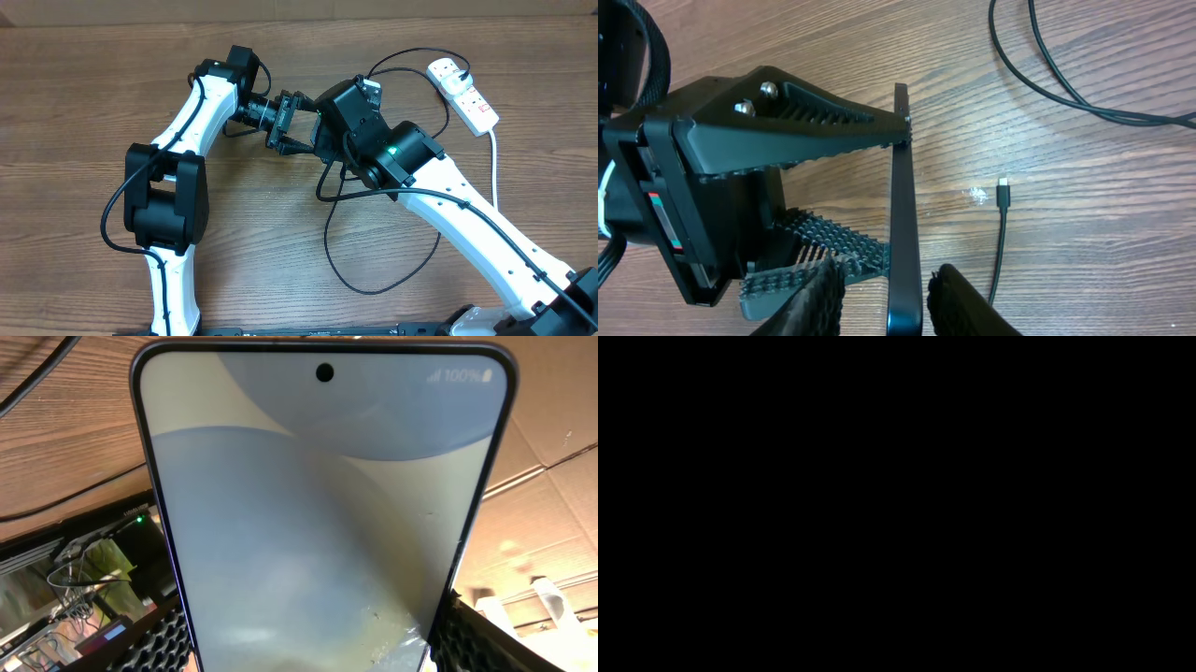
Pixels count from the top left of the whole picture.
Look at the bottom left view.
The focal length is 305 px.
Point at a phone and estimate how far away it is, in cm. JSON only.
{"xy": [318, 514], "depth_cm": 7.4}
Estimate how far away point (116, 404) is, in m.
0.23
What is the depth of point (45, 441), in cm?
21.7
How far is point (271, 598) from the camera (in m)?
0.09
